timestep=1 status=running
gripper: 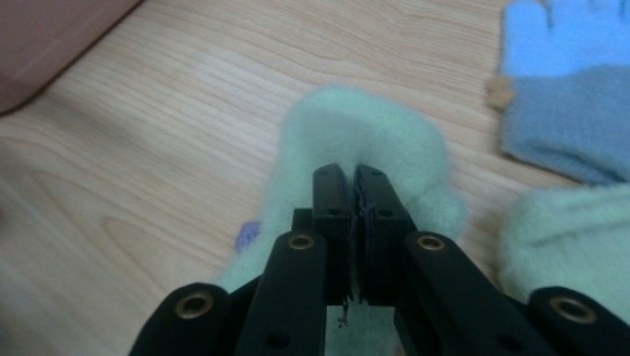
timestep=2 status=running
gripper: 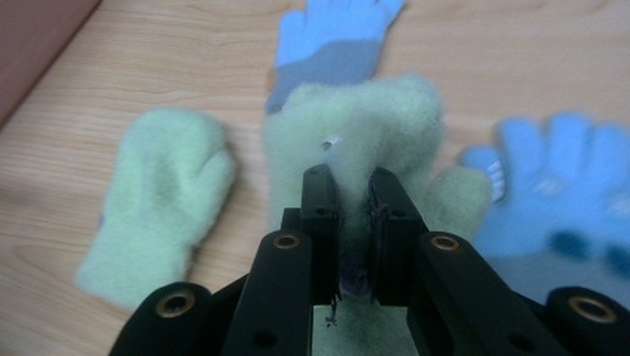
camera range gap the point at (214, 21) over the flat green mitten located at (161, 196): 9.6 centimeters
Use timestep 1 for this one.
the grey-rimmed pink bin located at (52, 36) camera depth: 16.8 centimeters
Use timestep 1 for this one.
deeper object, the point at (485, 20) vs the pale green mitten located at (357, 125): the point at (485, 20)
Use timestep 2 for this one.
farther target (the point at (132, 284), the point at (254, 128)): the point at (254, 128)
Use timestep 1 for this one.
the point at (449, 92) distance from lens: 16.0 centimeters
